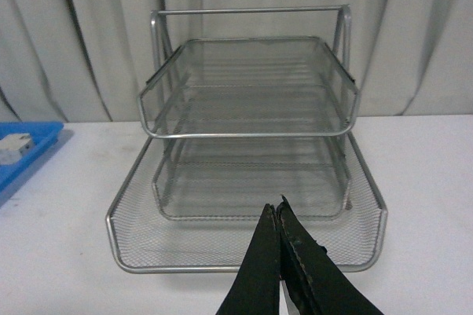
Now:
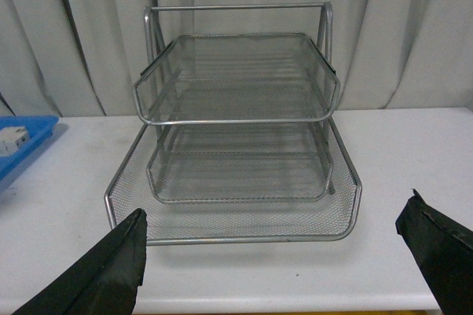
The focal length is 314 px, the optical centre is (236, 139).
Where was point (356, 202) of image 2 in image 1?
[381, 228]
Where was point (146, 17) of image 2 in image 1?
[153, 22]
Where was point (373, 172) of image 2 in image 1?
[392, 185]
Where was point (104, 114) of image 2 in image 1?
[110, 119]
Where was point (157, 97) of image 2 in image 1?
[164, 106]
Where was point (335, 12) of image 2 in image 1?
[353, 15]
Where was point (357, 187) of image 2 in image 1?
[381, 211]
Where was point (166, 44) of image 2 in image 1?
[173, 49]
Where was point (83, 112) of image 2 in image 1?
[89, 118]
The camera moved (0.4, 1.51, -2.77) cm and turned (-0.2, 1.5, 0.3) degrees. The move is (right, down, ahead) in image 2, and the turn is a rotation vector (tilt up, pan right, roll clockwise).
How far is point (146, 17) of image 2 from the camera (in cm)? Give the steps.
Same point in image 1: (153, 22)
Lens distortion: small
With the camera's turn undone = (153, 22) rotated by (0.2, -1.5, -0.3) degrees = (143, 20)
Disparity in x = 143 − 146 = -3 px, too small to triangulate
Depth by eye ≈ 49.7 cm
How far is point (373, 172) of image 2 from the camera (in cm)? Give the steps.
Same point in image 1: (392, 185)
Lens distortion: small
With the camera's turn undone = (392, 185) rotated by (0.2, -1.5, -0.3) degrees = (382, 183)
Disparity in y = 183 − 172 = 11 px
Pixels from centre = 183 − 139 = 44 px
Depth = (focal length × move down − pixels from centre × move ahead) ÷ disparity = (314 × 1.51 − 44 × (-2.77)) ÷ 11 = (474.14 − (-121.88)) ÷ 11 = 596.02 ÷ 11 = 54.2 cm
